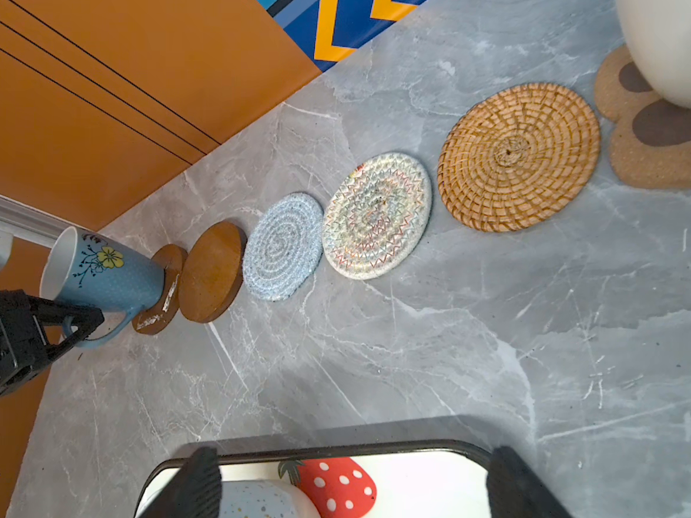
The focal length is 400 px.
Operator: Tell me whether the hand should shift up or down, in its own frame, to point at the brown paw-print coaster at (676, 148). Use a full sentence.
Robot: In the gripper frame, the vertical direction toward the brown paw-print coaster at (676, 148) is up.
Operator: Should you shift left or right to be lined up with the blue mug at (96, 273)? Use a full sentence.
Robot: To line up with the blue mug at (96, 273), the gripper must shift left.
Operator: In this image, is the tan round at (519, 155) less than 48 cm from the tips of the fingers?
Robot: yes
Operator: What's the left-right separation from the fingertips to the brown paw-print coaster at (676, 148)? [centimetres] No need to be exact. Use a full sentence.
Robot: Compared with the fingertips, the brown paw-print coaster at (676, 148) sits off to the side by 17 cm right.
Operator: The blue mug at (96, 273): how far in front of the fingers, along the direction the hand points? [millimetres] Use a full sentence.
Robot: Looking down the gripper's axis, the fingertips are behind the blue mug at (96, 273) by 297 mm.
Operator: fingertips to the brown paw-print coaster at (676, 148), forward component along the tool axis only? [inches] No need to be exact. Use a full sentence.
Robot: Measured along the approach axis, the fingertips are short of the brown paw-print coaster at (676, 148) by 6 in.
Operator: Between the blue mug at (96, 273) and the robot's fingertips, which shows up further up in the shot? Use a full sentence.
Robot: In the shot, the blue mug at (96, 273) appears further up.
